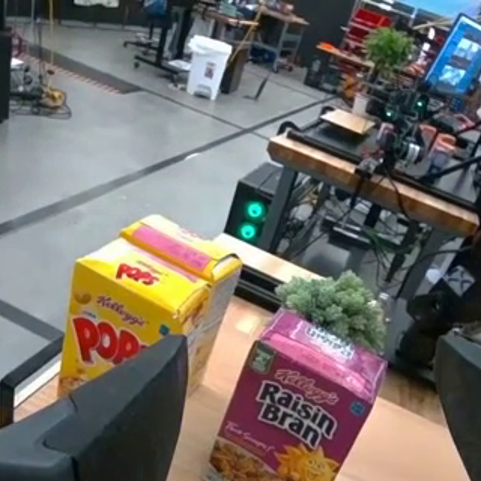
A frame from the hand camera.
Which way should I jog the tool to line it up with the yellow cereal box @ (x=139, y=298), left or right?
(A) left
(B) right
A
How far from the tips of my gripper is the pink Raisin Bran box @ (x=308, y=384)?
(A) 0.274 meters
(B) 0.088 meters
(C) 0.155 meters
C
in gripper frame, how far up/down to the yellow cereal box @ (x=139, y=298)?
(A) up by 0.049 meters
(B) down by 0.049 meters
B
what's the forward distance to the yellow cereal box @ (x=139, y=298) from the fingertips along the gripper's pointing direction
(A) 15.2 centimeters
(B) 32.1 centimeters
A
